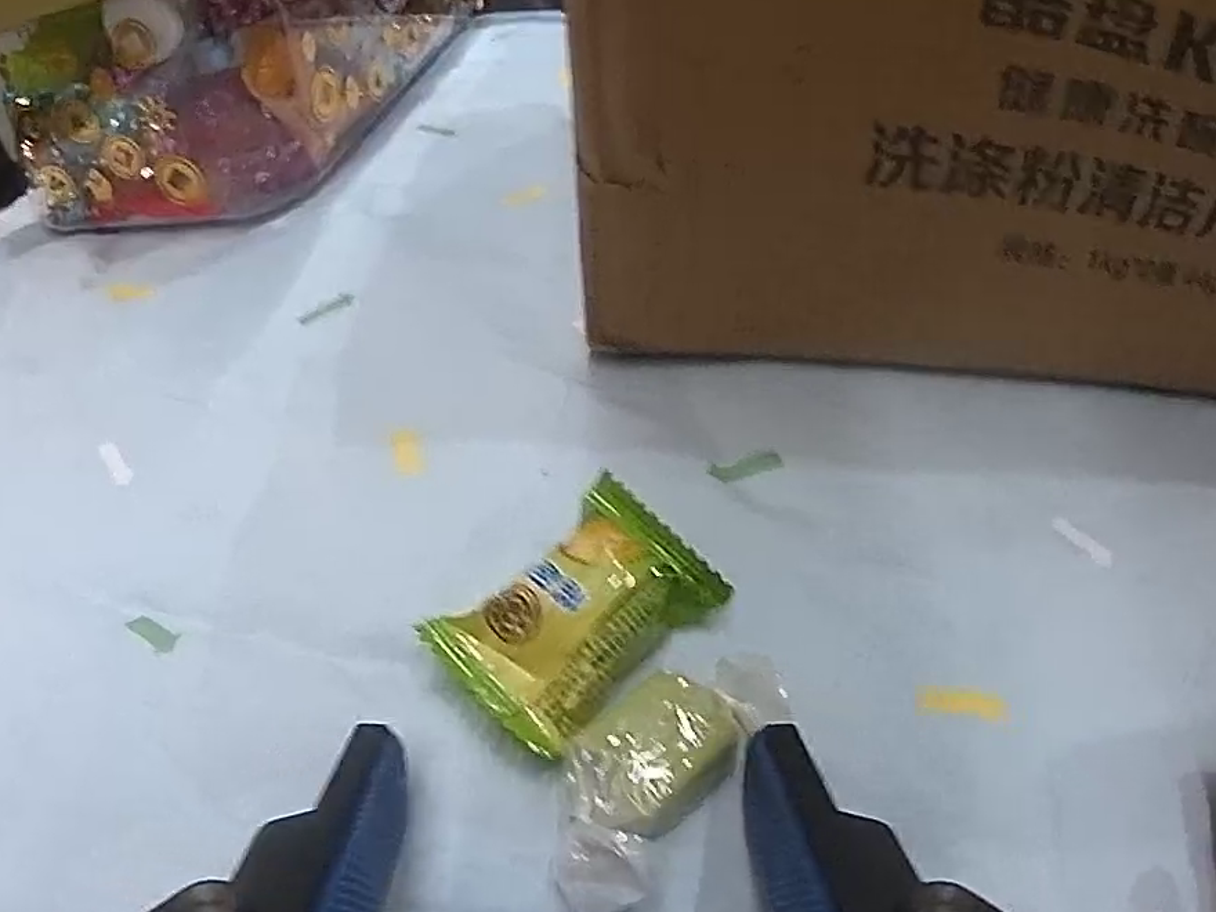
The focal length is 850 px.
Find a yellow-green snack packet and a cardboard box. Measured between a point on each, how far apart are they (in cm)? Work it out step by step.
Yellow-green snack packet: pixel (540, 651), depth ~ 12.9 cm
Cardboard box: pixel (1001, 21), depth ~ 10.9 cm
Difference in the image plane ~ 12.7 cm
Depth difference = 12.9 - 10.9 = 2.0 cm
Straight-line distance = sqrt(difference in the image plane**2 + depth difference**2) = sqrt(12.7**2 + 2.0**2) = 12.9 cm
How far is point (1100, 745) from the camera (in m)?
0.12
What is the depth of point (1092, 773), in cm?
11.9
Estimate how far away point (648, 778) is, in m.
0.12
